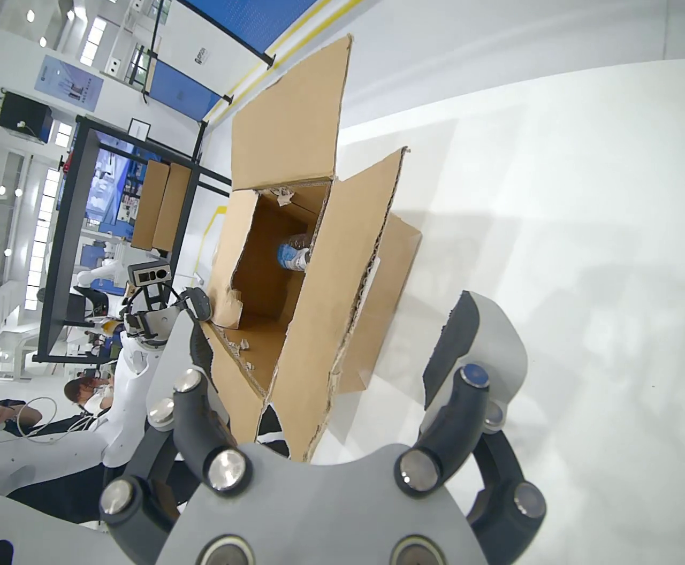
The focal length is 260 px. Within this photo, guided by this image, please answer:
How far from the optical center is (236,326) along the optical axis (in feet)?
1.447

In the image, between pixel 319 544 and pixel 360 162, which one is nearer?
pixel 319 544

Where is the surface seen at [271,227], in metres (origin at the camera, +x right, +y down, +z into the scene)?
(-0.131, -0.109, 0.522)

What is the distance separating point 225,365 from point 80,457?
0.468m

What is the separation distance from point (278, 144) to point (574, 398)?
39.8 cm

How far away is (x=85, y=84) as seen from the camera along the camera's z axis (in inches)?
118.25

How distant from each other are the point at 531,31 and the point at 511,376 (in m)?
1.284

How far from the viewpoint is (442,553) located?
0.046m

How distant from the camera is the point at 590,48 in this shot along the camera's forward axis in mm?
638

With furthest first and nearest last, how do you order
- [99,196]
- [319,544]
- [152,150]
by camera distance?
[99,196]
[152,150]
[319,544]

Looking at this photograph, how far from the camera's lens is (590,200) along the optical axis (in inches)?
8.68

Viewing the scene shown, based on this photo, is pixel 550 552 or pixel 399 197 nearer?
pixel 550 552

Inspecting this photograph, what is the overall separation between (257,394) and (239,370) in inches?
2.11

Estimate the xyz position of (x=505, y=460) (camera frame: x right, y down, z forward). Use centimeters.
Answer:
(4.7, 5.0, 7.0)

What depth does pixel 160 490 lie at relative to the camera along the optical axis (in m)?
0.065

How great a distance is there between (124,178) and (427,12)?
3.928 metres

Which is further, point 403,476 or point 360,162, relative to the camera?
point 360,162

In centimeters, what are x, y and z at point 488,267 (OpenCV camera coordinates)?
(16.6, -1.6, 28.0)

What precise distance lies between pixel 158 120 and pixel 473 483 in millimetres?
5083

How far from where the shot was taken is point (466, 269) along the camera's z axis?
0.973ft

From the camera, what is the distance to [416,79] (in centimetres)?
114.3

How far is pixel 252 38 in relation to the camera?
2.315m

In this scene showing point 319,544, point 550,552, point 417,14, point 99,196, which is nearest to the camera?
point 319,544
